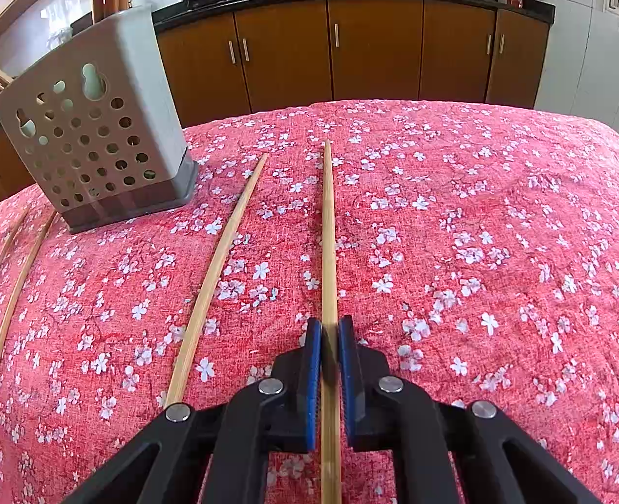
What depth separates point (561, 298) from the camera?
4.79 inches

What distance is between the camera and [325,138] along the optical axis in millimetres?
247

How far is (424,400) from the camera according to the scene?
7.0 cm

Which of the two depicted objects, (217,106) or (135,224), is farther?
(217,106)

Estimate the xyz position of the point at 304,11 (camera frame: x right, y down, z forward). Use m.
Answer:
(-0.040, -0.984, 0.948)

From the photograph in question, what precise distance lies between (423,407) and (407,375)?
0.05 metres

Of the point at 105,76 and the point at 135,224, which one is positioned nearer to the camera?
the point at 105,76

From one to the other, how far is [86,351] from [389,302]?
0.17m

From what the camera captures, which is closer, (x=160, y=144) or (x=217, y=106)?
(x=160, y=144)

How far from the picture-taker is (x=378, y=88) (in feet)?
4.06

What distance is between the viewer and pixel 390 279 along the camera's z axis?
147 millimetres

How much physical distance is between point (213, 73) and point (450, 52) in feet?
3.58

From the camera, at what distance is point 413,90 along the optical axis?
49.01 inches

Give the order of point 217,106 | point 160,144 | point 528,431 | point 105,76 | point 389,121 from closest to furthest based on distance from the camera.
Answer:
point 528,431
point 105,76
point 160,144
point 389,121
point 217,106

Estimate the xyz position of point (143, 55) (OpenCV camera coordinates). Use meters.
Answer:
(-0.105, -0.119, 0.135)

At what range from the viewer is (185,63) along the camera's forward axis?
1.06 meters

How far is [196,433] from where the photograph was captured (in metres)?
0.07

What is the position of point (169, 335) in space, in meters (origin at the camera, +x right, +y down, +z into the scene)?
(-0.072, 0.042, 0.138)

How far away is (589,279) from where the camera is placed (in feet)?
0.41

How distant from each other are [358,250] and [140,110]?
15.7 centimetres

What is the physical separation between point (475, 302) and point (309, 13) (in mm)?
1306

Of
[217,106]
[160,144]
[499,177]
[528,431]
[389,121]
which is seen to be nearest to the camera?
[528,431]
